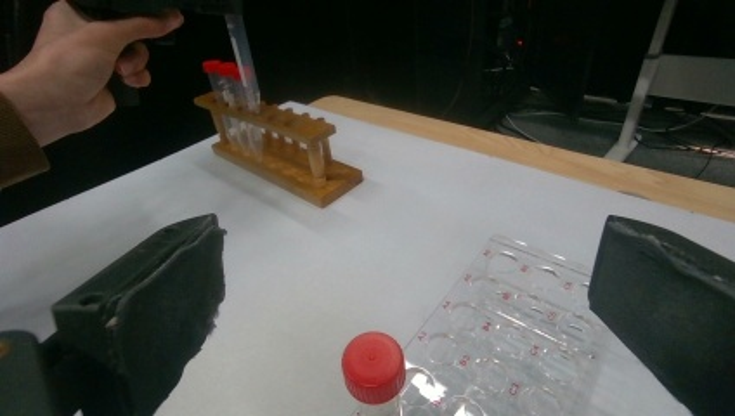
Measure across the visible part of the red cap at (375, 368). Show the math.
Actual size ≈ 2.0 cm
Edges: (344, 368), (404, 368)
Size in pixels = 404 − 344 = 60 px
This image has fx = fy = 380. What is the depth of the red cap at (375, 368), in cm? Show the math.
Depth = focal length × actual size / size in pixels = 380 × 2.0 / 60 = 12.7 cm
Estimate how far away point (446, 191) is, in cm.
41.4
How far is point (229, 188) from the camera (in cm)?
46.9
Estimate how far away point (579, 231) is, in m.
0.339
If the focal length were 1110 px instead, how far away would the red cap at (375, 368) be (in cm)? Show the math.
Depth = focal length × actual size / size in pixels = 1110 × 2.0 / 60 = 37.0 cm
